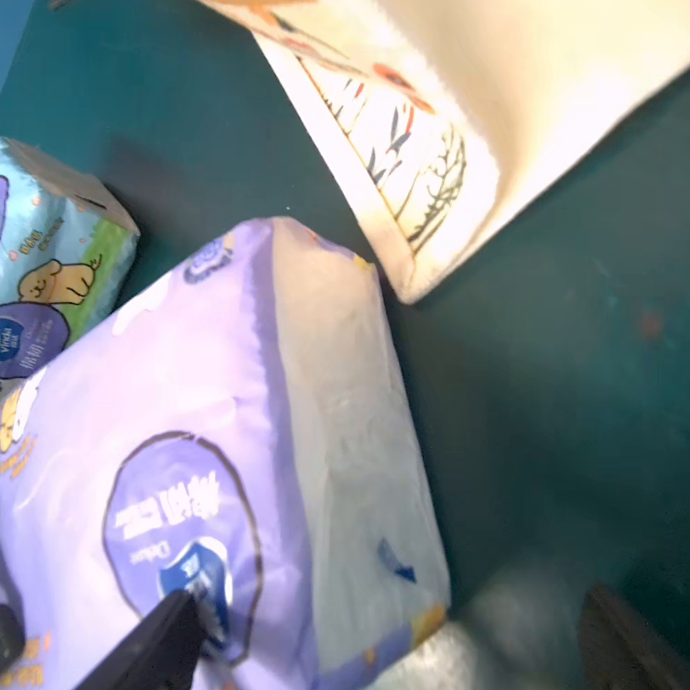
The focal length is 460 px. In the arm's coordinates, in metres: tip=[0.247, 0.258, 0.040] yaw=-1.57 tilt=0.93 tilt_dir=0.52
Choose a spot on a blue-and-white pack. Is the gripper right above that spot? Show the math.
Blue-and-white pack: at (34, 256)
Spot straight below the gripper: (377, 629)
Error right in the image ≈ -0.172 m
Error up in the image ≈ 0.123 m
Image right, in the arm's axes = (cos(yaw), sin(yaw)) = (cos(-1.57), sin(-1.57)) = (0.001, -1.000)
Image up, in the arm's axes = (-sin(yaw), cos(yaw)) = (1.000, 0.001)
Move = error right × image right + error up × image up = -0.172 × (0.001, -1.000) + 0.123 × (1.000, 0.001) = (0.123, 0.172) m
New position = tip + move = (0.247, 0.258) + (0.123, 0.172) = (0.370, 0.430) m
Distance to move = √(0.123² + 0.172²) = 0.211 m
Lined up (within 0.02 m)? 0.211 ≥ 0.02, so no
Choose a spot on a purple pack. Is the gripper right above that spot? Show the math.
Purple pack: at (204, 455)
Spot straight below the gripper: (377, 629)
Error right in the image ≈ -0.026 m
Error up in the image ≈ 0.032 m
Image right, in the arm's axes = (cos(yaw), sin(yaw)) = (cos(-1.57), sin(-1.57)) = (0.001, -1.000)
Image up, in the arm's axes = (-sin(yaw), cos(yaw)) = (1.000, 0.001)
Move = error right × image right + error up × image up = -0.026 × (0.001, -1.000) + 0.032 × (1.000, 0.001) = (0.032, 0.026) m
New position = tip + move = (0.247, 0.258) + (0.032, 0.026) = (0.279, 0.284) m
Distance to move = √(0.032² + 0.026²) = 0.041 m
Lined up (within 0.02 m)? 0.041 ≥ 0.02, so no
